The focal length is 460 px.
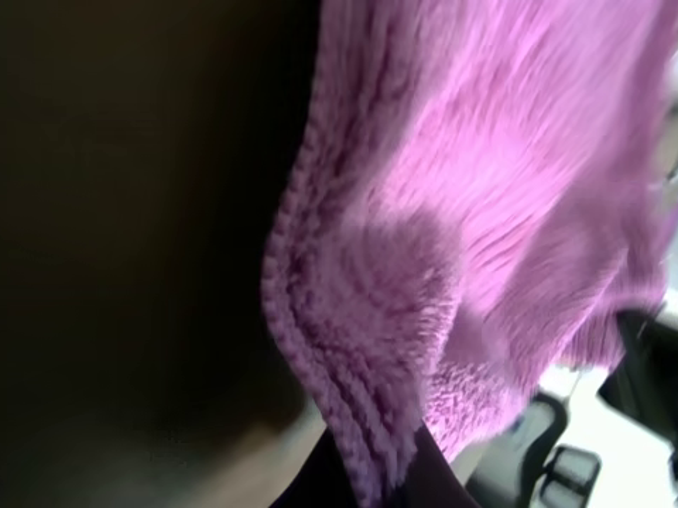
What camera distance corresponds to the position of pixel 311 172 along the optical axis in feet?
0.259

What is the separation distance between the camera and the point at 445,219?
0.453ft

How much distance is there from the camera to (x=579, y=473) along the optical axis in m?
1.493

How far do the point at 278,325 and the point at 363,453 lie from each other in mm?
24

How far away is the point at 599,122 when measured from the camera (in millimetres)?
202

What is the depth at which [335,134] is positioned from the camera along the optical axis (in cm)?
8.1

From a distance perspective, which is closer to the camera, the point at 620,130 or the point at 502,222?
the point at 502,222

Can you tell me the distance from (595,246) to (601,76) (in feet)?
0.252

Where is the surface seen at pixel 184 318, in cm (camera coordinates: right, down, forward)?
(-2.2, 0.9, 6.8)

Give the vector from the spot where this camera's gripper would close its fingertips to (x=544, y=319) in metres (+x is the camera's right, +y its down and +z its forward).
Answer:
(0.081, -0.006, 0.094)

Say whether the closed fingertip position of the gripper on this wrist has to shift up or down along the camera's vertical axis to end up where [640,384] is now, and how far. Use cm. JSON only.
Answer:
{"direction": "down", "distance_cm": 3.9}

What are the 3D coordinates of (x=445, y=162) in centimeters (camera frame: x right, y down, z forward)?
(3.1, -2.6, 13.1)

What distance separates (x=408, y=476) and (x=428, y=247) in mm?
76

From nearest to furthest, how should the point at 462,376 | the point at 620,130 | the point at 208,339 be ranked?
1. the point at 208,339
2. the point at 462,376
3. the point at 620,130

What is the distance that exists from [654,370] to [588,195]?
11.5cm

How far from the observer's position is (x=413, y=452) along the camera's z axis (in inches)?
2.64

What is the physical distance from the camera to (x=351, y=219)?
0.301 feet

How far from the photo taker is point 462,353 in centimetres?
15.4

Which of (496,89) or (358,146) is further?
(496,89)

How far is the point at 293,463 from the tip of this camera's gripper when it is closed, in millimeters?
22

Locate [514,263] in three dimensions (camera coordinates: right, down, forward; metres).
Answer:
(0.072, 0.004, 0.182)

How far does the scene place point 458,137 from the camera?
0.133m

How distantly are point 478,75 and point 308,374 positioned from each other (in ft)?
0.341

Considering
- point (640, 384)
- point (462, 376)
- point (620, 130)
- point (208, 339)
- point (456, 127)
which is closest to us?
point (208, 339)

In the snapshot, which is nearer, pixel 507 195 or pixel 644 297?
pixel 507 195

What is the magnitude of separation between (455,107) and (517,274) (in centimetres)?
8.6

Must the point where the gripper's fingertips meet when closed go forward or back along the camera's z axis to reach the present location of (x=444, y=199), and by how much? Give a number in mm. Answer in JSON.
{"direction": "forward", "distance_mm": 40}
